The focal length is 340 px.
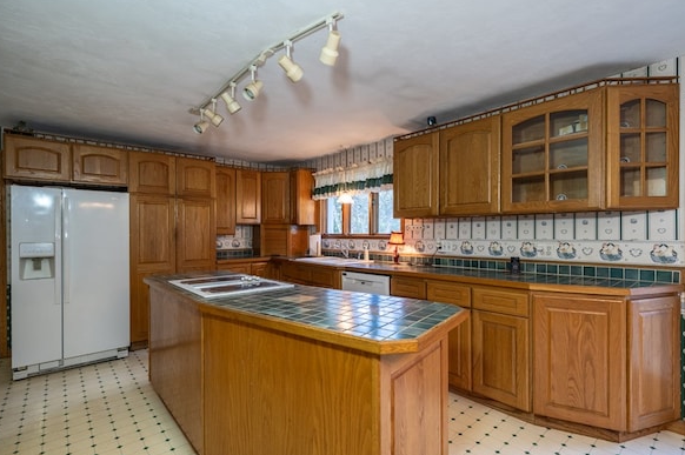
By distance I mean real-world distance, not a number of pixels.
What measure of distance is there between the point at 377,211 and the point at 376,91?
1849mm

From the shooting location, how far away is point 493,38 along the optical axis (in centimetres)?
190

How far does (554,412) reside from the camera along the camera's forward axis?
2.14 m

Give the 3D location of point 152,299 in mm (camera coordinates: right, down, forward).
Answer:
(-1436, 544, 2595)

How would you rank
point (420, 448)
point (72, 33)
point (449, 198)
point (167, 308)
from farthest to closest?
point (449, 198)
point (167, 308)
point (72, 33)
point (420, 448)

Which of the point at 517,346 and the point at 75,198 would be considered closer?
the point at 517,346

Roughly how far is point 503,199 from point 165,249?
338 cm

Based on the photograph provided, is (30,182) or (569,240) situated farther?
(30,182)

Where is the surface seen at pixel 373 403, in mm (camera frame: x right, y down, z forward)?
(103, 586, 1131)

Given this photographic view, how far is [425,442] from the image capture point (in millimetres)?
1376

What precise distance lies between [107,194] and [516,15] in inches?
141

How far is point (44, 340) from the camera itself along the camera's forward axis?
2980 millimetres

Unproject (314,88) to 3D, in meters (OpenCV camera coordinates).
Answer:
(-0.20, -1.01, 2.54)

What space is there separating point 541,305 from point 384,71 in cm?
181

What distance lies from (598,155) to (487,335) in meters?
1.37

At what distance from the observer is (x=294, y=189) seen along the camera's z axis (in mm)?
4886

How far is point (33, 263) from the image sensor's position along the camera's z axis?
118 inches

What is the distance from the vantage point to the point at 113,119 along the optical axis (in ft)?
10.4

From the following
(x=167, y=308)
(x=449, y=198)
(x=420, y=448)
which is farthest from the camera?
(x=449, y=198)

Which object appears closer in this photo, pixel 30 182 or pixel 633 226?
pixel 633 226

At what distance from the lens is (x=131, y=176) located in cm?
356

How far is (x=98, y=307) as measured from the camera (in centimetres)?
326

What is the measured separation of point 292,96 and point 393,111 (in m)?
0.89
